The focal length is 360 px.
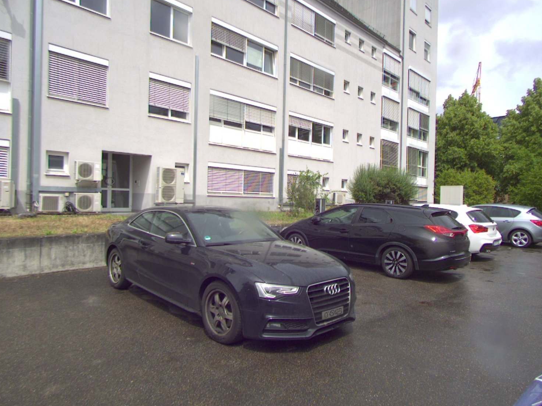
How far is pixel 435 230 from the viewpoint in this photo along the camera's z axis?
7033 millimetres

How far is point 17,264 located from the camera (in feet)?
20.2

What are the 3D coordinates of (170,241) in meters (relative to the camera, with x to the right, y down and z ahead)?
(-1.22, 0.45, 4.40)

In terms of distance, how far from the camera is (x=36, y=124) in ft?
35.7

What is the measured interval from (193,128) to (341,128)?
36.6 ft

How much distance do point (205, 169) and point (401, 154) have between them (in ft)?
61.9

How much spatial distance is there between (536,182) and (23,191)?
93.5ft

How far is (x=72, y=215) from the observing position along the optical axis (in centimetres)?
1088

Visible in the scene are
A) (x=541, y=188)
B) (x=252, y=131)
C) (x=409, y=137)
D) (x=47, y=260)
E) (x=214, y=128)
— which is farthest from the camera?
(x=409, y=137)

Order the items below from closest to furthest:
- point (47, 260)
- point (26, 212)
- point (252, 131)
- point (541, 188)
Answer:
point (47, 260) → point (26, 212) → point (252, 131) → point (541, 188)

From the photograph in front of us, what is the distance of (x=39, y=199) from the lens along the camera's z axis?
1082 cm

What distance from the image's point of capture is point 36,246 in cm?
638

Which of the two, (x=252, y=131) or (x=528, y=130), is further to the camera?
(x=528, y=130)

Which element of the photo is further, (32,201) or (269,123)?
(269,123)

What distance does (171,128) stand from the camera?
1437 centimetres

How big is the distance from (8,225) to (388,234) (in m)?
7.96

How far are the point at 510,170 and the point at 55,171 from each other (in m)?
41.1

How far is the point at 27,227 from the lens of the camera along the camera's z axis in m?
7.41

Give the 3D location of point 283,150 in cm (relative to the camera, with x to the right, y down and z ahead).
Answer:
(66, -263, 1908)

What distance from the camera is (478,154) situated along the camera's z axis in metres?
39.6

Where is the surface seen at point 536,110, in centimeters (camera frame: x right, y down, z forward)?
(2644, -889, 3752)

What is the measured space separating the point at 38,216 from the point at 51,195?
98 cm
